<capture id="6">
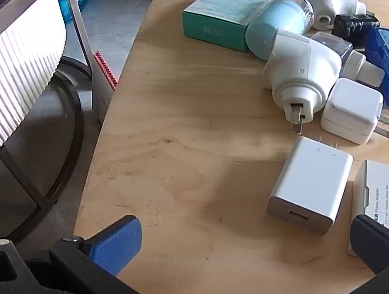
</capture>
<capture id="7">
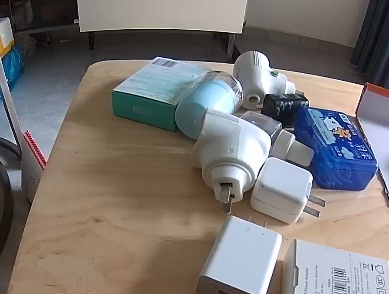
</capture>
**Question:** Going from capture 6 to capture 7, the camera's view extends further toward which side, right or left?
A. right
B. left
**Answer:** A. right

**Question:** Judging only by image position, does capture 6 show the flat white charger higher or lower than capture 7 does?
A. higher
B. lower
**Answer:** A. higher

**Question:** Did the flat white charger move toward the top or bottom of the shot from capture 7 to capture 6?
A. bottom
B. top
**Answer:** B. top

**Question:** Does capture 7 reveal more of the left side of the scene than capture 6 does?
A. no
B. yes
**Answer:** A. no

